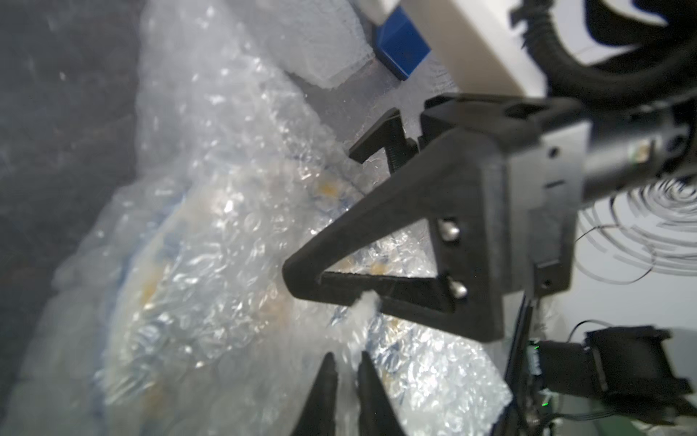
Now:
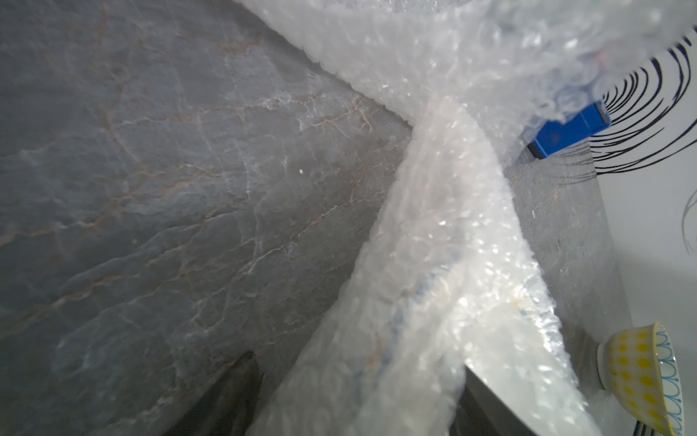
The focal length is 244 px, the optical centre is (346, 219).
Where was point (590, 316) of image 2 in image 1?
hidden
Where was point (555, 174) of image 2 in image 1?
[425, 96]
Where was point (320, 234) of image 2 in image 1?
[109, 144]
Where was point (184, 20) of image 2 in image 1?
out of view
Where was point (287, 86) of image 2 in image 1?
out of view
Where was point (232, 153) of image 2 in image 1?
out of view
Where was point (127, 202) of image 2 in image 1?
out of view
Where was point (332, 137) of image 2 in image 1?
[108, 41]
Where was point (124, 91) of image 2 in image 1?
out of view
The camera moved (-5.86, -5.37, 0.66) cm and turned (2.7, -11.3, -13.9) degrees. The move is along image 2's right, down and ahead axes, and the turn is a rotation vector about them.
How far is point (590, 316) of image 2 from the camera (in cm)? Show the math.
In image 1: hidden, so can't triangulate
Depth ≈ 31.5 cm
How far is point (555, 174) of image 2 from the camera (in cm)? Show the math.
In image 1: (425, 96)
Lens distortion: small, but non-square pixels can throw off triangulation
Depth ≈ 31.5 cm
